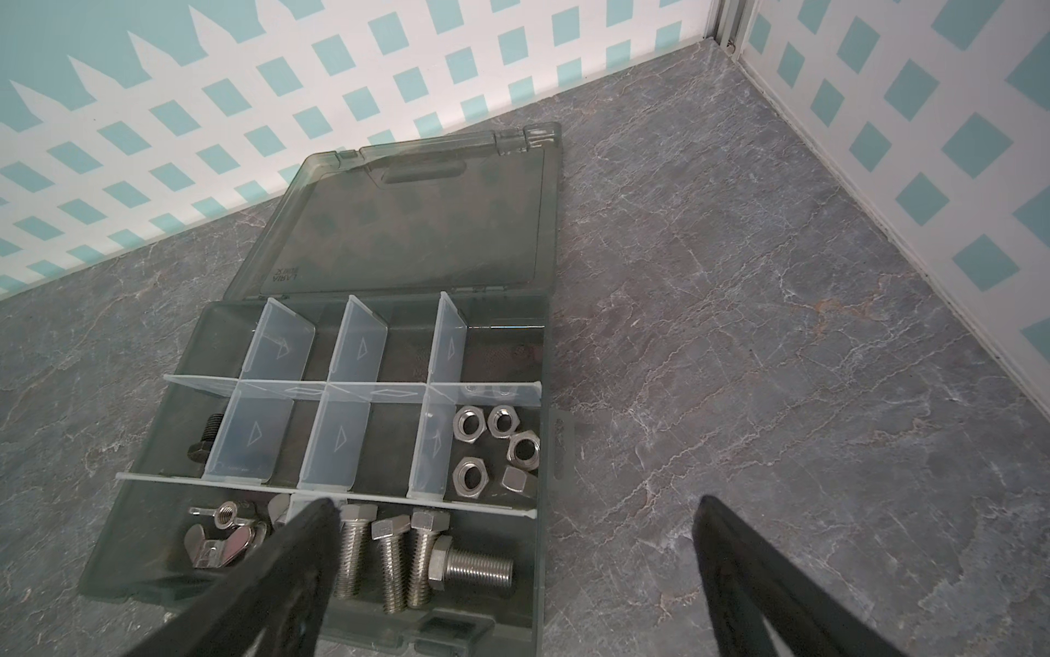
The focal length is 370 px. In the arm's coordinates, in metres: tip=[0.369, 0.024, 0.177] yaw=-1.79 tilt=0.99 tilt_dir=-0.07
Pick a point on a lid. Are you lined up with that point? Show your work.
Lid: pixel (428, 215)
Where the gripper would land if lowered straight down: (566, 528)
Gap right in the image ≈ -0.119 m
Gap up in the image ≈ 0.259 m
Image right, in the arm's axes = (cos(yaw), sin(yaw)) = (cos(-1.79), sin(-1.79)) = (-0.217, -0.976)
Image up, in the arm's axes = (-sin(yaw), cos(yaw)) = (0.976, -0.217)
Move = gap right × image right + gap up × image up = -0.119 × (-0.217, -0.976) + 0.259 × (0.976, -0.217) = (0.279, 0.060) m
New position = tip + move = (0.369, 0.024) + (0.279, 0.060) = (0.648, 0.084) m
Distance to move = √(0.279² + 0.060²) = 0.285 m
Lined up (within 0.02 m)? 0.285 ≥ 0.02, so no
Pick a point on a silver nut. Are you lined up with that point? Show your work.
Silver nut: pixel (472, 464)
Where the gripper would land if lowered straight down: (566, 528)
Gap right in the image ≈ -0.061 m
Gap up in the image ≈ 0.037 m
Image right, in the arm's axes = (cos(yaw), sin(yaw)) = (cos(-1.79), sin(-1.79)) = (-0.217, -0.976)
Image up, in the arm's axes = (-sin(yaw), cos(yaw)) = (0.976, -0.217)
Move = gap right × image right + gap up × image up = -0.061 × (-0.217, -0.976) + 0.037 × (0.976, -0.217) = (0.049, 0.052) m
New position = tip + move = (0.369, 0.024) + (0.049, 0.052) = (0.418, 0.076) m
Distance to move = √(0.049² + 0.052²) = 0.071 m
Lined up (within 0.02 m)? 0.071 ≥ 0.02, so no
